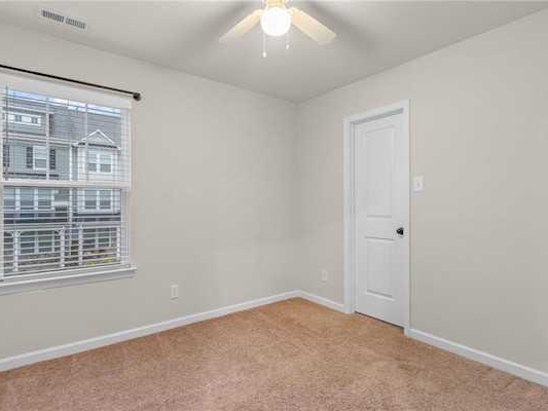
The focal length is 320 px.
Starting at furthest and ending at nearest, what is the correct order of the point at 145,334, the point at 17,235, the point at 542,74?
the point at 145,334, the point at 17,235, the point at 542,74

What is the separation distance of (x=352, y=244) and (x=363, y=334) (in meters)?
0.95

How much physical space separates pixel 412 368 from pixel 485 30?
8.17 feet

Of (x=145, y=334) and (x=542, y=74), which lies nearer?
(x=542, y=74)

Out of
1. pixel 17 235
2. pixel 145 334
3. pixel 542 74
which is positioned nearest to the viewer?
pixel 542 74

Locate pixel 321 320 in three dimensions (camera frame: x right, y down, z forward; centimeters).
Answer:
(48, 115, 322)

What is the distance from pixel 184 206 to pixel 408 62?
2.44 metres

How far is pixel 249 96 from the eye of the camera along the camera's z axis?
362 cm

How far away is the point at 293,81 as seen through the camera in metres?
3.32

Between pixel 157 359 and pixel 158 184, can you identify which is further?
pixel 158 184

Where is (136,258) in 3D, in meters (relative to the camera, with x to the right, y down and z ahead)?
(-1.21, 0.47, 2.89)

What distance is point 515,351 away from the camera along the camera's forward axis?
215 cm

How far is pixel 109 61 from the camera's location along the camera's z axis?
2.75m

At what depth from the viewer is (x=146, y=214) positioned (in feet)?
9.62

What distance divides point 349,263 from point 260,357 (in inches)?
56.6

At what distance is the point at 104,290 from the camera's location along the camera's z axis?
273cm

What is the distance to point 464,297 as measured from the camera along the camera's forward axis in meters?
2.43

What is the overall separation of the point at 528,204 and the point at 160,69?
3153mm

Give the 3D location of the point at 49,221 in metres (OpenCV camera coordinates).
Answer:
(-1.70, 0.12, 2.51)

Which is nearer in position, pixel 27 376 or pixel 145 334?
pixel 27 376

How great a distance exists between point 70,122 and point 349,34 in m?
2.27

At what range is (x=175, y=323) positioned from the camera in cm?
308

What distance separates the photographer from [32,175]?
245 centimetres
